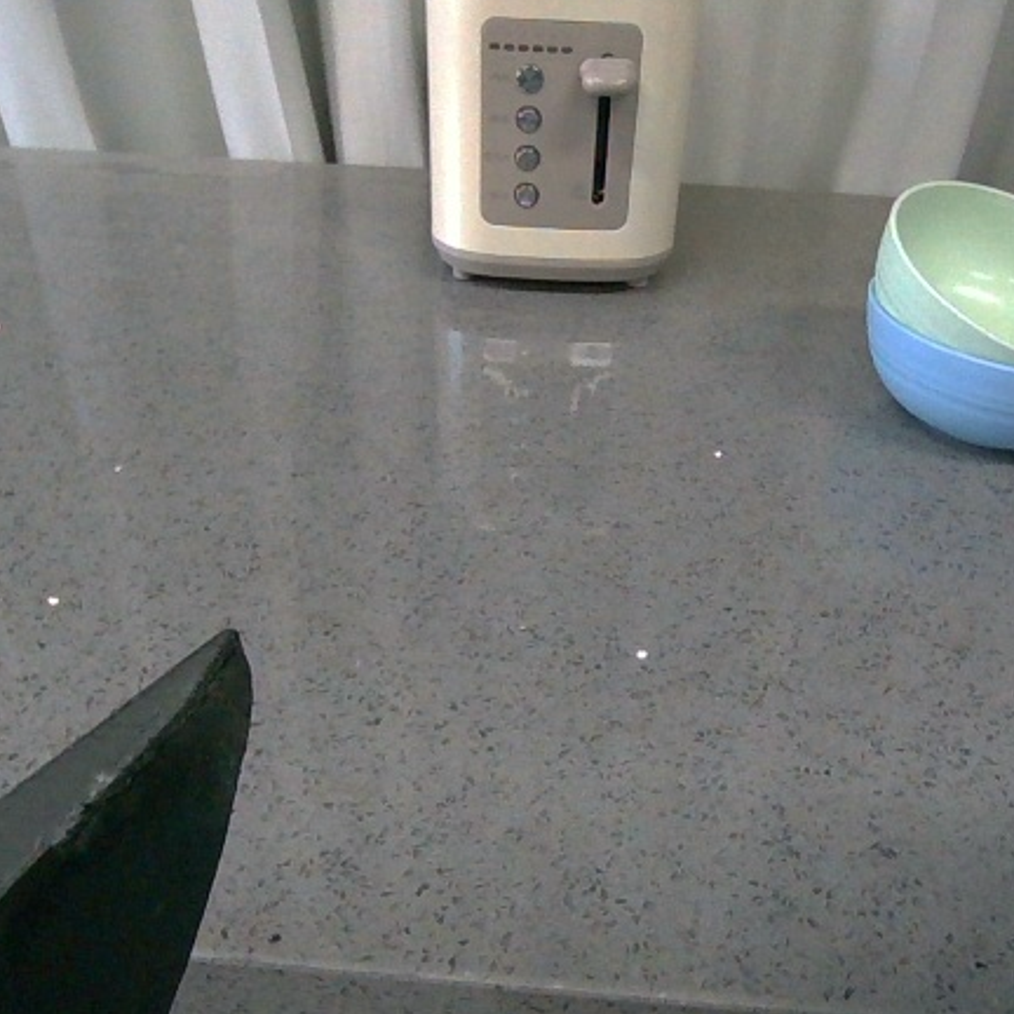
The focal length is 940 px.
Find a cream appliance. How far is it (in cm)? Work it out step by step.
Pixel: (562, 31)
Edges: (430, 99), (686, 109)
Size in pixels = sqrt((686 - 430)^2 + (109 - 99)^2) = 256 px
Actual size ≈ 14.1 cm
Distance from the camera = focal length * actual size / size in pixels = 940 * 14.1 / 256 = 51.8 cm
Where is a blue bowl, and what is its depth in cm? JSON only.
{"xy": [984, 402], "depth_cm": 39.1}
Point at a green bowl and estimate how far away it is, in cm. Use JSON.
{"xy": [996, 278], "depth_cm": 47.7}
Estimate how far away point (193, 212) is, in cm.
68.6
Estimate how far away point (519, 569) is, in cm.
34.7
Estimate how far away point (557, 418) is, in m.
0.442
